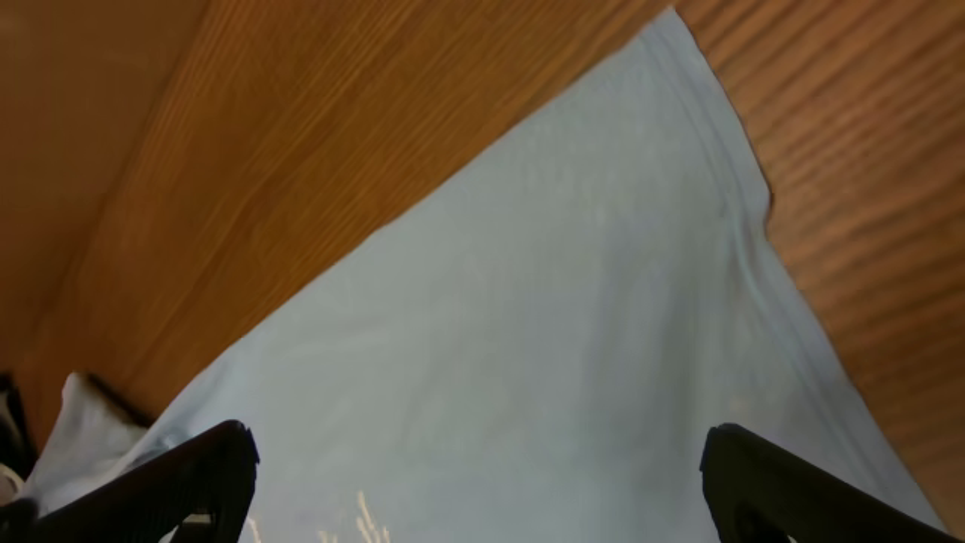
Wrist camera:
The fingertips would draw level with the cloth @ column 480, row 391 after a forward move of 0.131 m.
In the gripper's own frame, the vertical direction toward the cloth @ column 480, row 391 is down.
